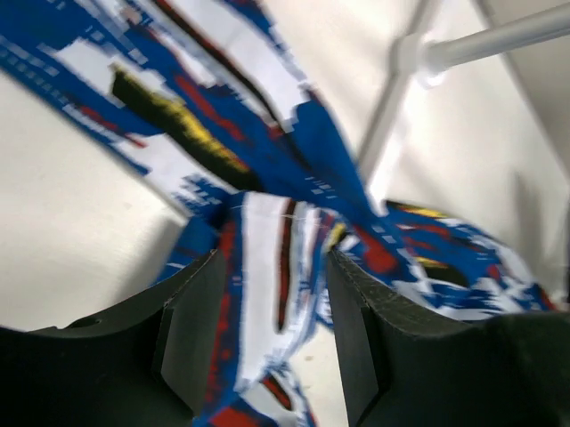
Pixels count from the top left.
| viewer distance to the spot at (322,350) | 32.6 cm |
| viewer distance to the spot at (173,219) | 23.8 cm |
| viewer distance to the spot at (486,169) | 49.1 cm |
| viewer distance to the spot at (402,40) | 35.8 cm |
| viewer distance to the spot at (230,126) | 24.9 cm |
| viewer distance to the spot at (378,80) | 35.1 cm |
